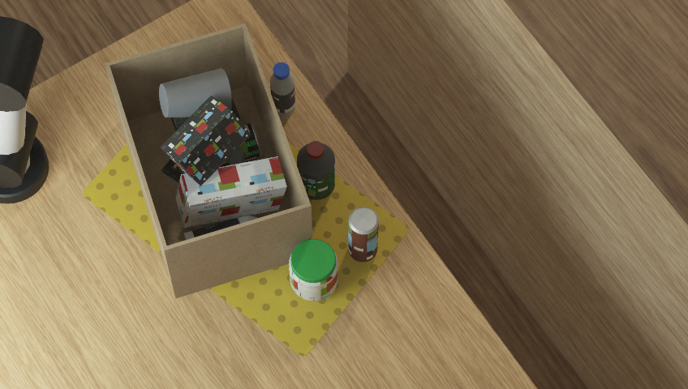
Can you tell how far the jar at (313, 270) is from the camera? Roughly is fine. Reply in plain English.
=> Along the camera's viewing axis, the jar at (313, 270) is 295 cm out.
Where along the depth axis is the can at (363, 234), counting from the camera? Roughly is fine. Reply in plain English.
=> From the viewpoint of this photo, the can at (363, 234) is 295 cm away.
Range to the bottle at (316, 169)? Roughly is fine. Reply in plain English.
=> Along the camera's viewing axis, the bottle at (316, 169) is 302 cm out.
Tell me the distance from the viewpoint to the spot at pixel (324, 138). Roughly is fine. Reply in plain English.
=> The spot at pixel (324, 138) sits 317 cm from the camera.
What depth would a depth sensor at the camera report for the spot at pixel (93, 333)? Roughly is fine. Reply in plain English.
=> From the lens, the spot at pixel (93, 333) is about 301 cm away.
